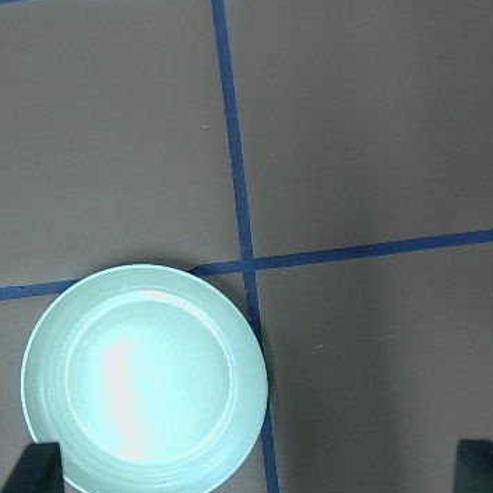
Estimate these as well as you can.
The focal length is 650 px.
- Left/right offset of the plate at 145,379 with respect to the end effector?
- 0.073 metres to the left
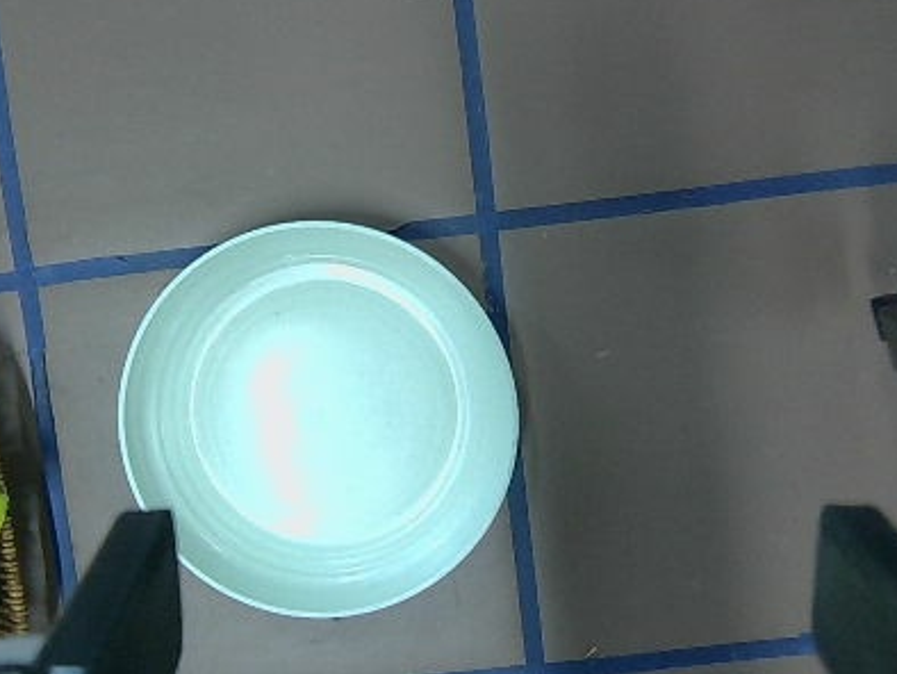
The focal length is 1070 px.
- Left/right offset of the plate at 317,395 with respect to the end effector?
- 0.071 metres to the left
